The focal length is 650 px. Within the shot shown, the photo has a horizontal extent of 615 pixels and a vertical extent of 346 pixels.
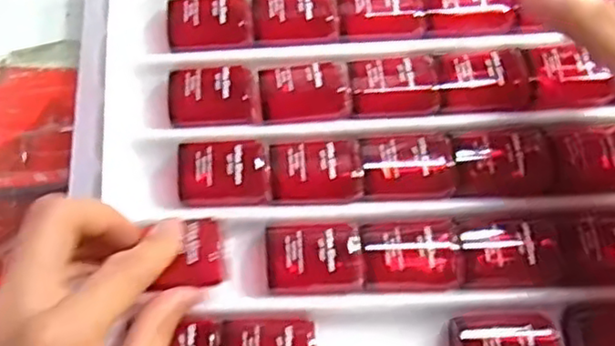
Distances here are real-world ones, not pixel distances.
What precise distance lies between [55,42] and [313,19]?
157 millimetres

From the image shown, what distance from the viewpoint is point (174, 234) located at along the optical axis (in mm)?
273

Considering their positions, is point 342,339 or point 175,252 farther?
point 342,339

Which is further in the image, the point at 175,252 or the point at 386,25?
the point at 386,25

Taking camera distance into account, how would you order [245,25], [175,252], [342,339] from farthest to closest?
1. [245,25]
2. [342,339]
3. [175,252]

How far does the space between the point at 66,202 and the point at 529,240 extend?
7.83 inches

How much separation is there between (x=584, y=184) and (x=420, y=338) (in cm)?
10.4

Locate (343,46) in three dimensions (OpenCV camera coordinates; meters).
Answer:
(0.017, -0.063, 0.330)

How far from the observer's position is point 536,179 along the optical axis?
312 mm

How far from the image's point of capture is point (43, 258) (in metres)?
0.228

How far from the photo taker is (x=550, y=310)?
0.296 metres

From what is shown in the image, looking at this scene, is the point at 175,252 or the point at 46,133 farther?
the point at 46,133

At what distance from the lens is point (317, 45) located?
32.9cm

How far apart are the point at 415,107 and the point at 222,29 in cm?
10.2

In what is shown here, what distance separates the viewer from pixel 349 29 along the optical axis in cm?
33.0

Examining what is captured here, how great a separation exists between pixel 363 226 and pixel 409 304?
0.128ft

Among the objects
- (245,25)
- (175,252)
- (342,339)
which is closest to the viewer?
(175,252)

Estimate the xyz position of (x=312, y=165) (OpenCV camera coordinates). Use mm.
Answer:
(2, -4, 303)

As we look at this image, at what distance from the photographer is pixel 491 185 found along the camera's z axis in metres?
0.310

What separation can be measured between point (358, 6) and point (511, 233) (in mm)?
130

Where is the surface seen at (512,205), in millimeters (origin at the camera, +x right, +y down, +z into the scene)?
(91, 14, 306)

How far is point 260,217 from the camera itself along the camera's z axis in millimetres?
304

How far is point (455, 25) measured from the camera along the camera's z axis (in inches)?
13.11
